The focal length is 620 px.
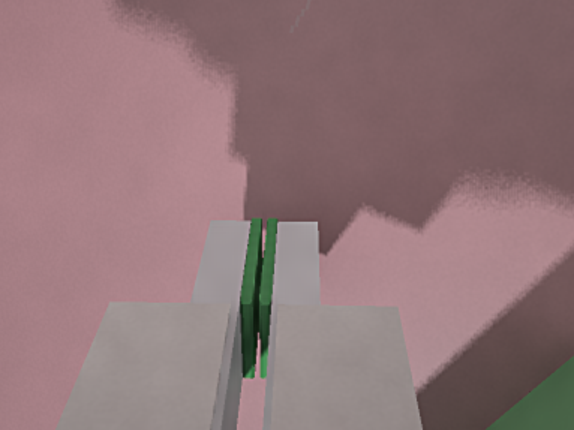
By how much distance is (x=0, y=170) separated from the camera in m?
0.15

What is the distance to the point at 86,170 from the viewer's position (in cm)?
14.0

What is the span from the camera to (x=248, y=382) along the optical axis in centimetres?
13.6

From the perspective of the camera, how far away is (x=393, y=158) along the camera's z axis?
4.56 inches

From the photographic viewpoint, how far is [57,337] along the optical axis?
0.15 metres

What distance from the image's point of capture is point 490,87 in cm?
10.7

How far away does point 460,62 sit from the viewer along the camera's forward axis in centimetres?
10.8
